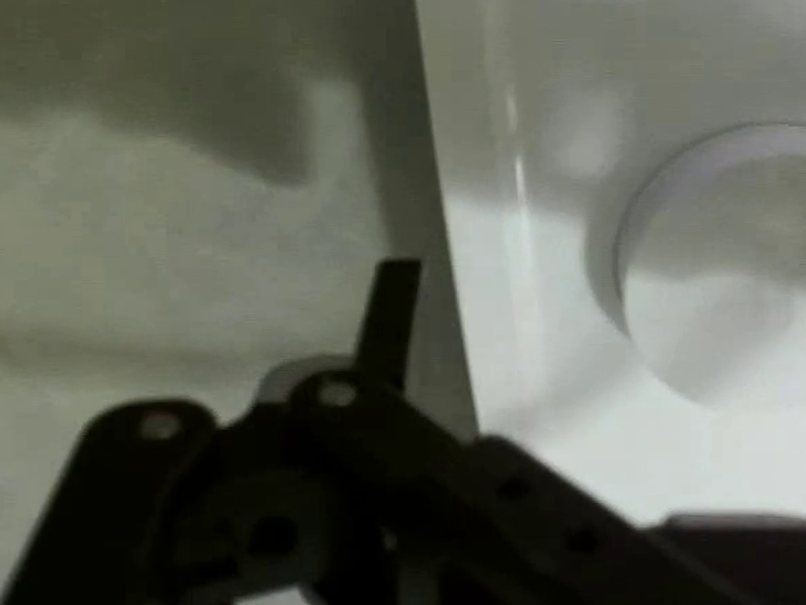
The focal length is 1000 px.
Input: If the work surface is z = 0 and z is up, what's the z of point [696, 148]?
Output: 32 mm.
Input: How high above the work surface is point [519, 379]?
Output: 32 mm.
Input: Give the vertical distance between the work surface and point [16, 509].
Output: 0 mm.
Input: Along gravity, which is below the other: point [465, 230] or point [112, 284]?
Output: Point [112, 284].
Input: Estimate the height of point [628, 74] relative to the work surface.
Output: 31 mm.
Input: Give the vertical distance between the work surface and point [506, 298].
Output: 33 mm.
